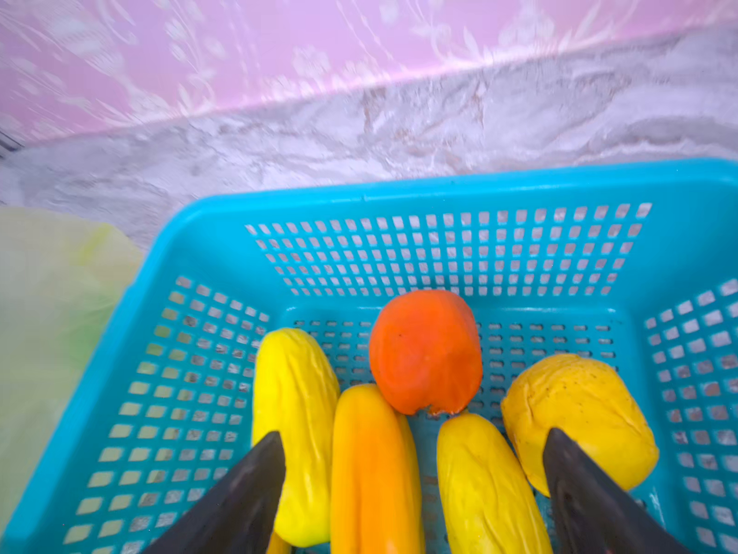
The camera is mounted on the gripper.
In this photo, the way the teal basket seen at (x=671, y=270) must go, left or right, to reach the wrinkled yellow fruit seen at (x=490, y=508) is left.
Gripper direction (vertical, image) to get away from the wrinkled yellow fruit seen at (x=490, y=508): up.
